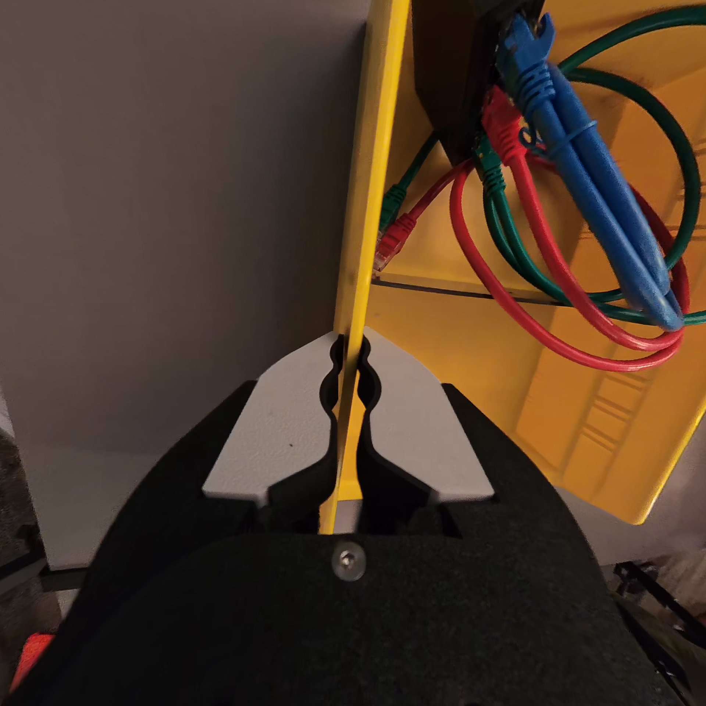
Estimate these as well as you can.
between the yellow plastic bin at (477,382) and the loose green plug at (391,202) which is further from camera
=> yellow plastic bin
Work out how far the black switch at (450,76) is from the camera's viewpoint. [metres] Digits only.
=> 0.120
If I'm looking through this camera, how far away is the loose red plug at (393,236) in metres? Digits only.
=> 0.162
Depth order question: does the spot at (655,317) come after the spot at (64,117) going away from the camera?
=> No.
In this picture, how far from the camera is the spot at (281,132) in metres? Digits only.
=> 0.168
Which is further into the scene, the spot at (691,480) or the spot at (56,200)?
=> spot at (691,480)
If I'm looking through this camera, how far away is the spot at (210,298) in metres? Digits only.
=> 0.188
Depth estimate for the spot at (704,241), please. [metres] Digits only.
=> 0.160
